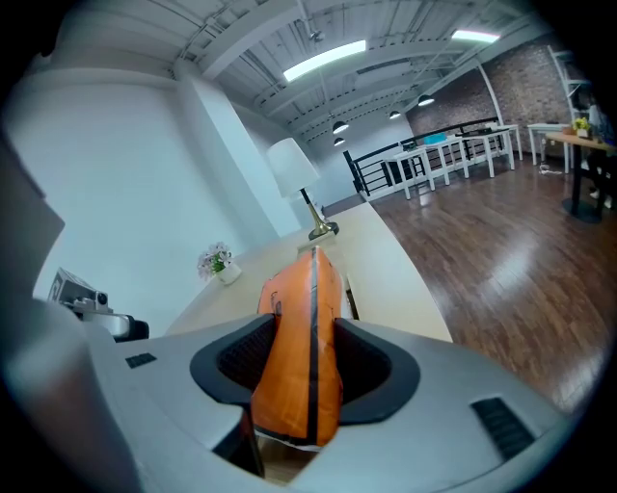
Which would the camera see as farther away: the point at (308, 354) or the point at (235, 241)?
A. the point at (308, 354) B. the point at (235, 241)
=> B.
Which would the camera see as farther away: the point at (415, 338) or the point at (237, 288)?
A. the point at (237, 288) B. the point at (415, 338)
=> A.
Which would the camera see as farther away: the point at (200, 314) or the point at (273, 368)?
A. the point at (273, 368) B. the point at (200, 314)
=> B.
How far away from the viewer does the point at (228, 234) sit?
A. 109.3 centimeters B. 161.5 centimeters C. 73.9 centimeters D. 238.6 centimeters
=> A.
